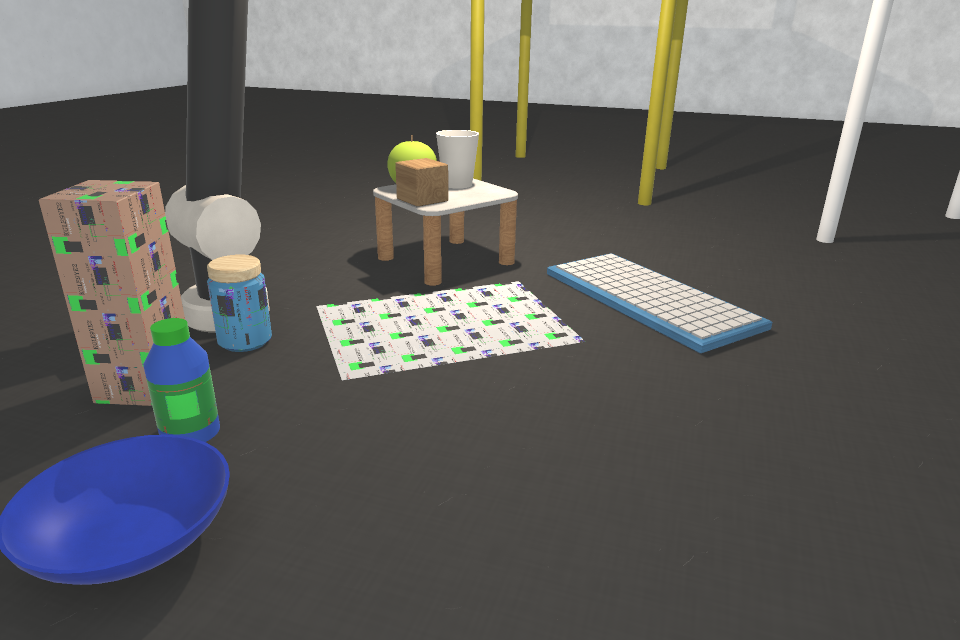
I need to know: is the surface at (350, 319) nearer the camera than the surface at (205, 4) is? Reply YES or NO.
NO

What's the distance to the bottle @ (180, 382) from the camera position? A rough figure will do. Answer in a sentence.
Relative to the camera, the bottle @ (180, 382) sits at a depth of 23 inches.

How distant is the jar @ (239, 302) from the bottle @ (180, 382)? A rough figure will do. Answer in a sentence.
The direct distance between the bottle @ (180, 382) and the jar @ (239, 302) works out to 7 inches.

In this picture, how far from the camera is the keyboard @ (661, 302)? A rough figure will do. Answer in a sentence.
The image puts the keyboard @ (661, 302) at a depth of 35 inches.

Does the cup @ (458, 155) lie beyond 18 inches of the camera? Reply YES or NO.
YES

Of the surface at (837, 393) and the surface at (629, 548), which is a longer way from the camera? Answer in a sentence.
In terms of distance to the camera, between the surface at (837, 393) and the surface at (629, 548) the larger belongs to the surface at (837, 393).

From where the camera stands, is the surface at (718, 505) or the jar @ (239, 302) closer? Answer in a sentence.
Of the surface at (718, 505) and the jar @ (239, 302), the camera is closer to the surface at (718, 505).

Is the camera closer to the surface at (167, 253) than to the surface at (952, 258)? Reply YES or NO.
YES

